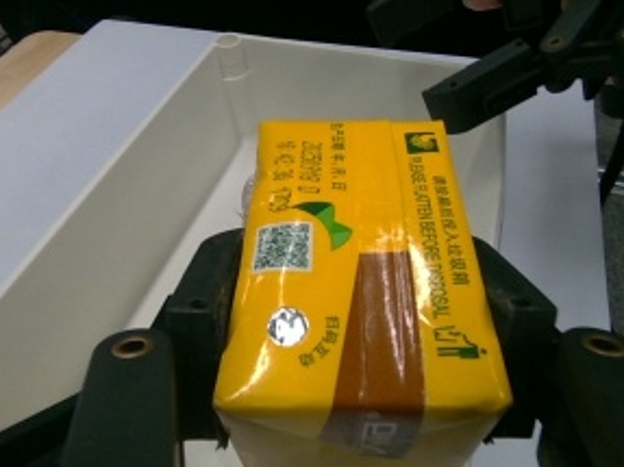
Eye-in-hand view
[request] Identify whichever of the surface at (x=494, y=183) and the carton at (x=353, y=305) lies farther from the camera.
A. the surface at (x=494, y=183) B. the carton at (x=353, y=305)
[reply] A. the surface at (x=494, y=183)
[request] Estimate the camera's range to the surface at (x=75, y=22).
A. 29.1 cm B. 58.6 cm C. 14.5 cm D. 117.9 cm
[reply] D. 117.9 cm
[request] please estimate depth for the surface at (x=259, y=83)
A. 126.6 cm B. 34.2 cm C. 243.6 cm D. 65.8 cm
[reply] B. 34.2 cm
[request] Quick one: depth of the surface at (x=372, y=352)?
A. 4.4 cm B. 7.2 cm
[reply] B. 7.2 cm
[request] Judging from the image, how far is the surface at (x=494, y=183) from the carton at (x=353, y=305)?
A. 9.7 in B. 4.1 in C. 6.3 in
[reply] A. 9.7 in
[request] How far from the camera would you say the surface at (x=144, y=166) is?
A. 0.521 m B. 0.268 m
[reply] B. 0.268 m
